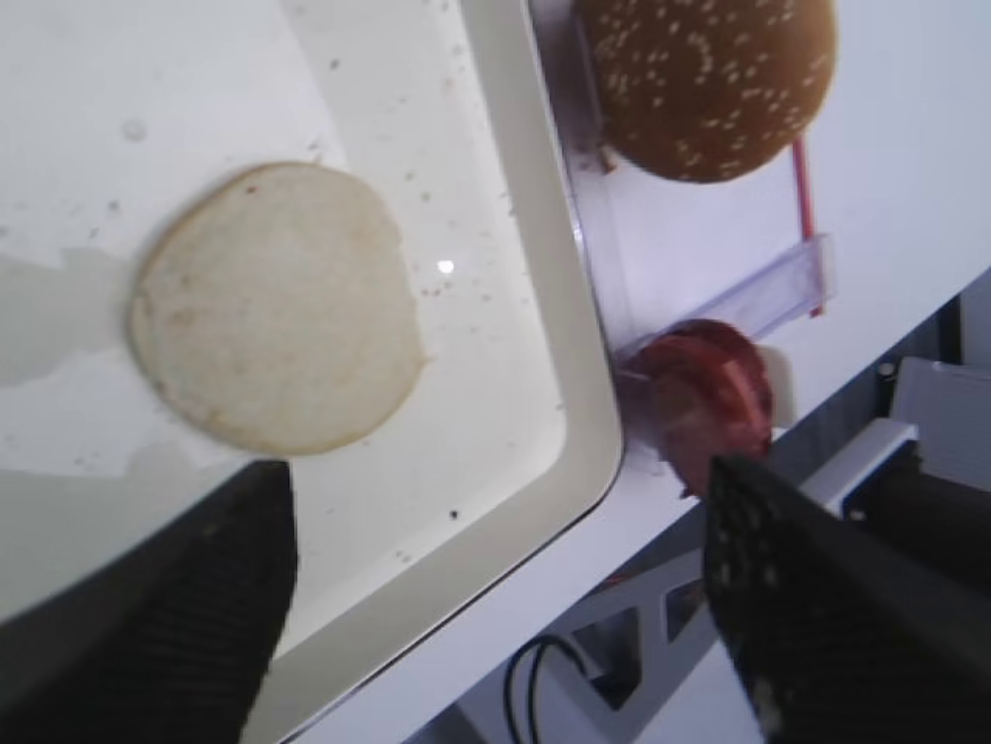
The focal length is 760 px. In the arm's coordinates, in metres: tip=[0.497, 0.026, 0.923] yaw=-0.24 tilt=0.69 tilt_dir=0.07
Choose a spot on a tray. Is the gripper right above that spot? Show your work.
Tray: pixel (140, 104)
Where the gripper would land: (221, 374)
Error right in the picture ≈ -0.014 m
Error up in the picture ≈ 0.074 m
Picture right, in the arm's axes = (cos(yaw), sin(yaw)) = (cos(-0.24), sin(-0.24)) = (0.971, -0.238)
Picture up, in the arm's axes = (-sin(yaw), cos(yaw)) = (0.238, 0.971)
Move = error right × picture right + error up × picture up = -0.014 × (0.971, -0.238) + 0.074 × (0.238, 0.971) = (0.004, 0.075) m
New position = tip + move = (0.497, 0.026) + (0.004, 0.075) = (0.501, 0.101) m
Distance to move = √(0.004² + 0.075²) = 0.075 m
Lined up (within 0.02 m)? 0.075 ≥ 0.02, so no
